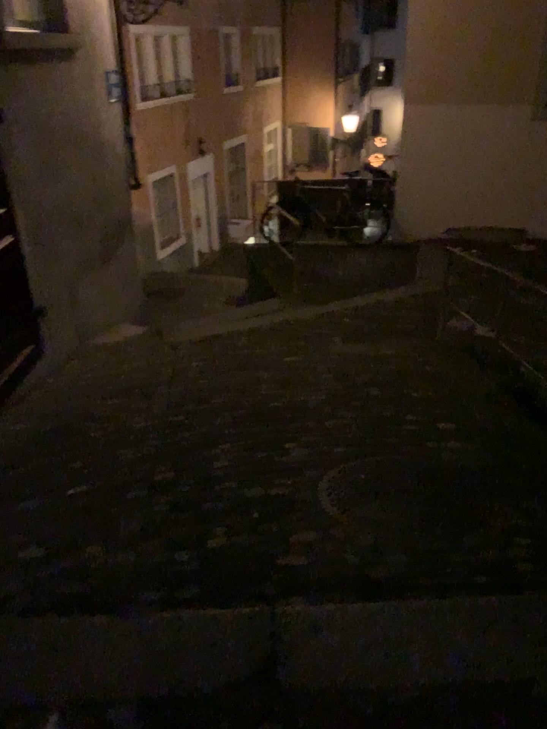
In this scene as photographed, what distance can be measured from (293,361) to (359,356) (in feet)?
1.66

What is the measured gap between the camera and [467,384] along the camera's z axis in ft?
13.0

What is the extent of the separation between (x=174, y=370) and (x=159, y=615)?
283 centimetres

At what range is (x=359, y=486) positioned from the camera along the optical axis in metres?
2.70

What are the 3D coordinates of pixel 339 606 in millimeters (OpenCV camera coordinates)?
(203, 760, 1852)

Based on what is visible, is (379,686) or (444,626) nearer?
(379,686)

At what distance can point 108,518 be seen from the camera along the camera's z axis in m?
2.52

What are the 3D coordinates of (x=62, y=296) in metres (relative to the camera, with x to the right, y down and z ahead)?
(-1.65, -0.47, 4.79)

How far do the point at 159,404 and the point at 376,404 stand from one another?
4.43ft

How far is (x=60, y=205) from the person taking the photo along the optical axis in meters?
4.80

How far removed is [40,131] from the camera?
175 inches

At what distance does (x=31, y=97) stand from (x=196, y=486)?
10.3 ft

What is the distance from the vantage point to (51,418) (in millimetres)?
3617

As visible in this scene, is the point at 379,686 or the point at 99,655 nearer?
the point at 379,686

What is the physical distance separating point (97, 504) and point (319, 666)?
135cm

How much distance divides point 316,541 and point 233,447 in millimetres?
997

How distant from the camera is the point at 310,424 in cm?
343

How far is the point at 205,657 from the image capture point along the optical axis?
1.67m

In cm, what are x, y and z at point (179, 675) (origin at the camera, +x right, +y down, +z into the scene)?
(-25, 85, 162)

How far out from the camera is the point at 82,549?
2287 mm
